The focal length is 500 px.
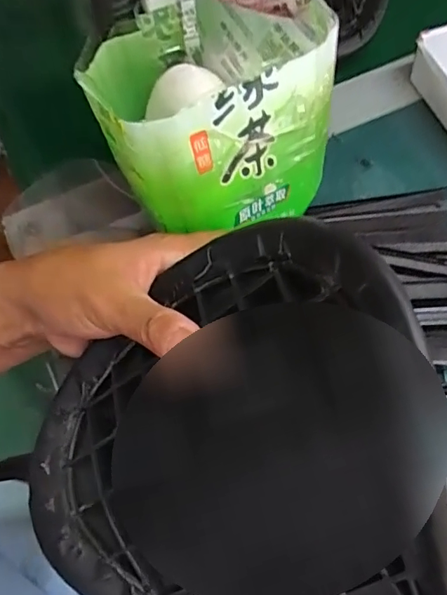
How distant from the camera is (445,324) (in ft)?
0.950

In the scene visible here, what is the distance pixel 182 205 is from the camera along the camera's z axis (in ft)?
0.813

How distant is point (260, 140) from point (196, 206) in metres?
0.042

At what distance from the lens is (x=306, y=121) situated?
238mm

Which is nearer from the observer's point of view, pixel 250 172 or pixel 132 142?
pixel 132 142

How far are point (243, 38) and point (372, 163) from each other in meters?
0.162

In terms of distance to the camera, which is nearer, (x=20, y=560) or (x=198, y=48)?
(x=198, y=48)

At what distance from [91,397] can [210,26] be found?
180 mm

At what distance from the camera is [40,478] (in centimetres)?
23.5

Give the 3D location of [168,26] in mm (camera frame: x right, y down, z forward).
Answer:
(-25, -124, 255)

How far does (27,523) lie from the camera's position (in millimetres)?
380

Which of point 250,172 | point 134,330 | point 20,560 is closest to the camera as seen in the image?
point 134,330

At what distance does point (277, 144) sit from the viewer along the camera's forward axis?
0.241 meters

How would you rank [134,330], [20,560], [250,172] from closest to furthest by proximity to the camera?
1. [134,330]
2. [250,172]
3. [20,560]

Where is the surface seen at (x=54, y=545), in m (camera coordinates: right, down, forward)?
(-0.076, 0.112, 0.216)

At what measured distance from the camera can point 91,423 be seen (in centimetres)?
24.4

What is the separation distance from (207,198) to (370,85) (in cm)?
21.6

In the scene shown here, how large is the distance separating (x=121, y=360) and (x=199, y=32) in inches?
6.21

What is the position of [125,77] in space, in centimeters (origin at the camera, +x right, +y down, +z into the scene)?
(-4.9, -10.9, 27.4)

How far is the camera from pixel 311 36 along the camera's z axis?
8.49 inches

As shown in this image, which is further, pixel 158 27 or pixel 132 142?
pixel 158 27

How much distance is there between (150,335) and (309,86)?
0.127 m

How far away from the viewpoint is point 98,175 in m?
0.364
